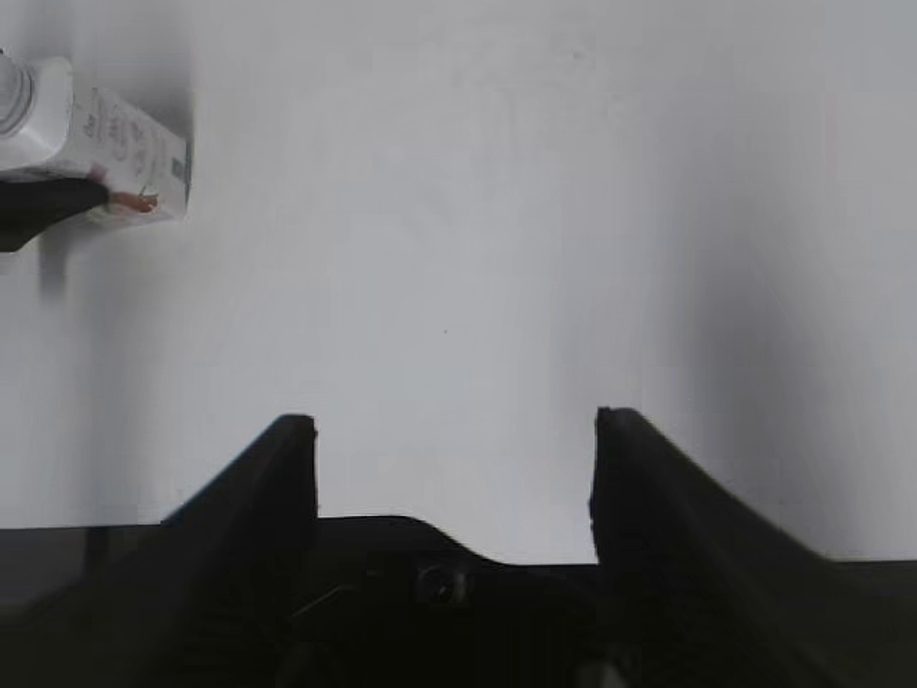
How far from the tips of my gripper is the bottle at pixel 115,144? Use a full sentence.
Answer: The straight-line distance between the gripper tips and the bottle at pixel 115,144 is 32.9 cm.
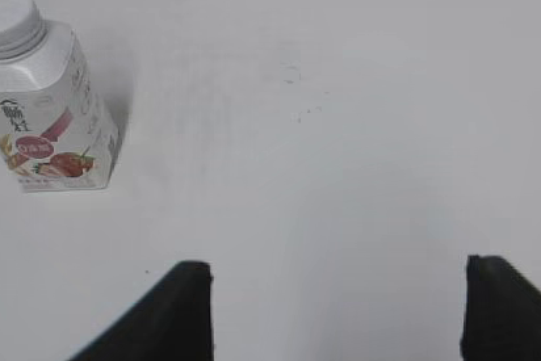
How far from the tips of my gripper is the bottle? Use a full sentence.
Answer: The straight-line distance between the gripper tips and the bottle is 30.0 cm.
